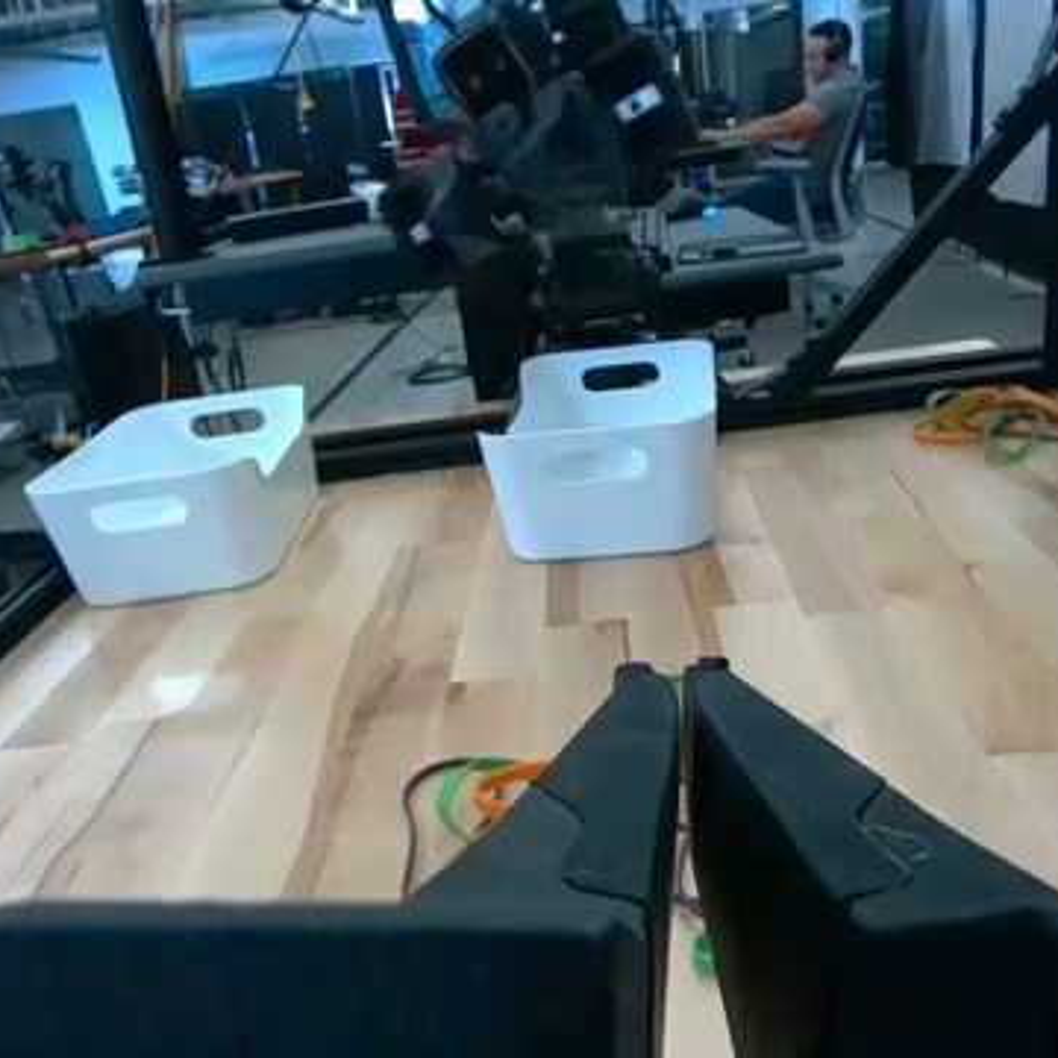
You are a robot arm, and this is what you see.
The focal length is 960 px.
[request] Give me the range from the camera to the white basket @ <601, 459>.
[reply] Approximately 20.5 inches
[request] Would you mind estimating how wide the white basket @ <601, 459> is?
[reply] Approximately 5.0 inches
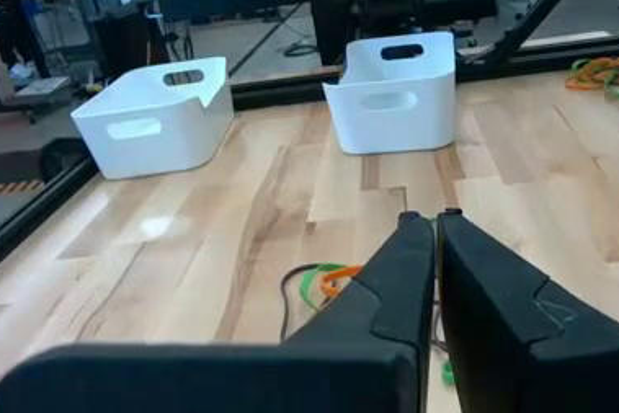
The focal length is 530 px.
[request] Give me the range from the camera to the white basket @ <391, 98>.
[reply] Approximately 21.0 inches
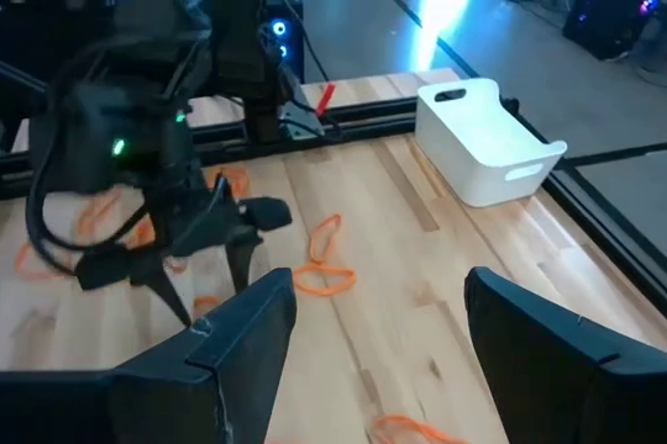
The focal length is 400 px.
[request] Give me the range from the camera to the white basket.
[reply] Approximately 19.5 inches
